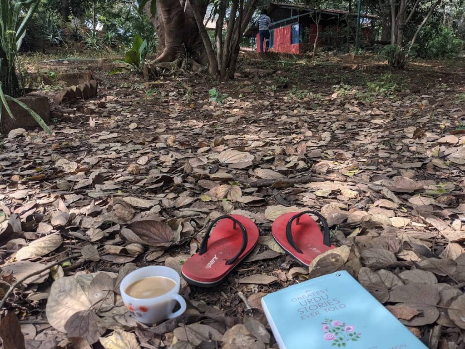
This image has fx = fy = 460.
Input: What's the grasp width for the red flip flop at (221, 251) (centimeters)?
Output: Around 8.7 centimeters, I'd say.
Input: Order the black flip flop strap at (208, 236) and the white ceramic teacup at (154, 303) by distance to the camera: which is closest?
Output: The white ceramic teacup is the nearer one.
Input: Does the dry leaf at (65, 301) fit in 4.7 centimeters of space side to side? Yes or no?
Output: No
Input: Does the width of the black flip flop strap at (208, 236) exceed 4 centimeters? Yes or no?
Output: Yes
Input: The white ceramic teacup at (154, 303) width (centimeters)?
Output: 9.7 centimeters, roughly.
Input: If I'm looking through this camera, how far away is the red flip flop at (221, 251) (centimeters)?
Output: I'd estimate 92.3 centimeters.
